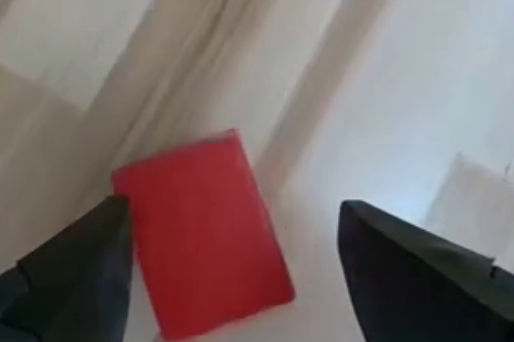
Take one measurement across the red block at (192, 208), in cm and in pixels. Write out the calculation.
Physical span: about 3.9 cm
Edge pixels: (172, 147), (231, 322)
Span in the image = sqrt((231 - 172)^2 + (322 - 147)^2) = 185 px
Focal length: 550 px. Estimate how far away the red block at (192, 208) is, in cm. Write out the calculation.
Depth = focal length * physical span / span in the image = 550 * 3.9 / 185 = 11.6 cm
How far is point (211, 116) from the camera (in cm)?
13.8
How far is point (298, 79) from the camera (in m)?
0.14
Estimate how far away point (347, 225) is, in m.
0.10
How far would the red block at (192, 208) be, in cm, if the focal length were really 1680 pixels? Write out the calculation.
Depth = focal length * physical span / span in the image = 1680 * 3.9 / 185 = 35.4 cm
